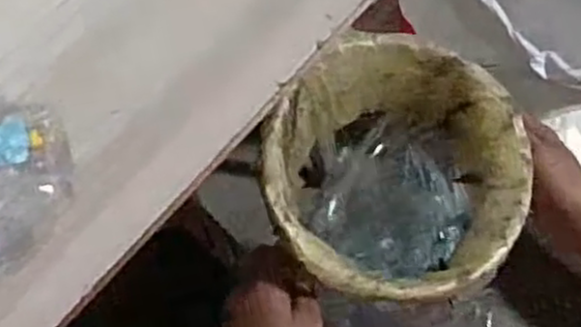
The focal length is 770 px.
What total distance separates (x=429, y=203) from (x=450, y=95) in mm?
106

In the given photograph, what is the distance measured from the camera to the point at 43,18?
1.710 feet

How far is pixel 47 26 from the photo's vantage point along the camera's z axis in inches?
20.35

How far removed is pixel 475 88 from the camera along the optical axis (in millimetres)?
529

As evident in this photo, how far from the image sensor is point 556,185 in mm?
540

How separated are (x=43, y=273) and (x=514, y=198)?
0.305 metres

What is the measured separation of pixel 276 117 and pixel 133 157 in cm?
9.5

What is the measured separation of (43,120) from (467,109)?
0.288 metres

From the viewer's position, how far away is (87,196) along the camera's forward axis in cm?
48.5

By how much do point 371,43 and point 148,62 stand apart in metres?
0.153

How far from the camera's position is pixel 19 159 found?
1.560ft

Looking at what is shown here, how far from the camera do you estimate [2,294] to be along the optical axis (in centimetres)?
47.9

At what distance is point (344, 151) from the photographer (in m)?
0.615

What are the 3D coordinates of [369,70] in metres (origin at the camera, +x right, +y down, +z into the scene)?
(0.058, -0.068, 0.548)

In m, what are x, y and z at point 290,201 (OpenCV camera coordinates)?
(0.001, 0.025, 0.513)

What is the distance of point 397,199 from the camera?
0.620 meters

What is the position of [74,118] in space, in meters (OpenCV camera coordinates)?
(-0.136, -0.029, 0.495)

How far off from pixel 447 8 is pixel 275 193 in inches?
18.75
